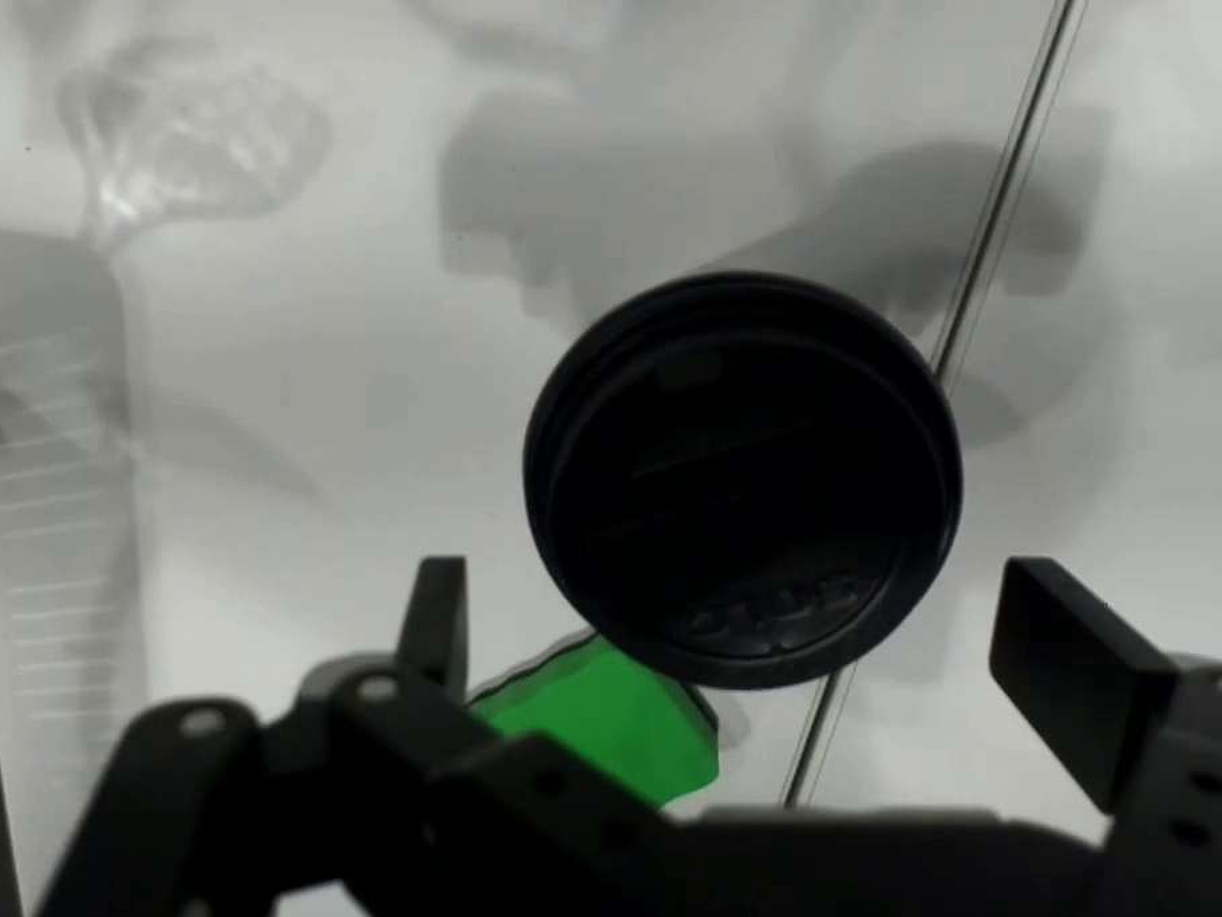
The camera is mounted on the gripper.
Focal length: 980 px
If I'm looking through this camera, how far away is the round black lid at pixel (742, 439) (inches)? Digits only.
6.5
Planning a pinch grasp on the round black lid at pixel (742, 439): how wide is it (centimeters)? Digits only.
7.4
